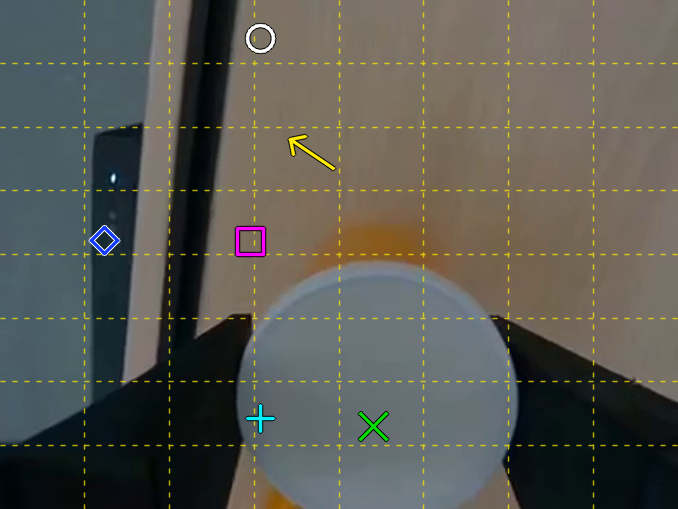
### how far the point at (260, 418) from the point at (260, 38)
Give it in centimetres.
10.7

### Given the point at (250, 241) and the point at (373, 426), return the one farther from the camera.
point at (250, 241)

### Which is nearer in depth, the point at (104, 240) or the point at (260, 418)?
point at (260, 418)

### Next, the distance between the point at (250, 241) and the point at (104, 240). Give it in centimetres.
49.5

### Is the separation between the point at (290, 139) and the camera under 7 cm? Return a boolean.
false

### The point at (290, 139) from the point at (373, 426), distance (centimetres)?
9.4

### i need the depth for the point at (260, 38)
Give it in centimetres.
15.0

